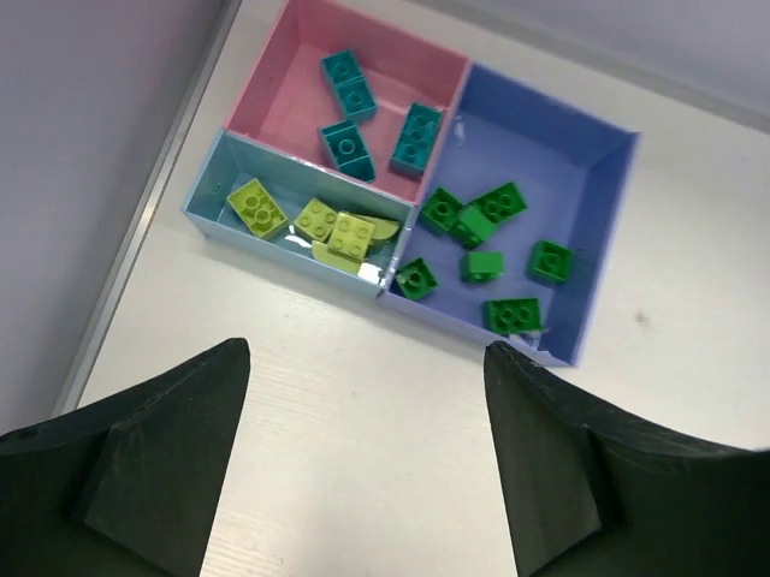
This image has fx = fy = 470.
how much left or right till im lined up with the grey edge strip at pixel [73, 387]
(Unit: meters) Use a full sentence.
For the fingers to line up with the grey edge strip at pixel [73, 387], the hand should shift 0.255 m to the left.

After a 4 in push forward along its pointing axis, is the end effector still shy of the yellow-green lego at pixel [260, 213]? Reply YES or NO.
YES

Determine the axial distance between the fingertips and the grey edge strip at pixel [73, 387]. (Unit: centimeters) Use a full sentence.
Along where the gripper points, the separation between its tips and the grey edge strip at pixel [73, 387] is 10.8 cm.

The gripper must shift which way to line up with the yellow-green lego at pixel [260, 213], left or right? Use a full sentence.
In the photo, the yellow-green lego at pixel [260, 213] is found to the left of the gripper.

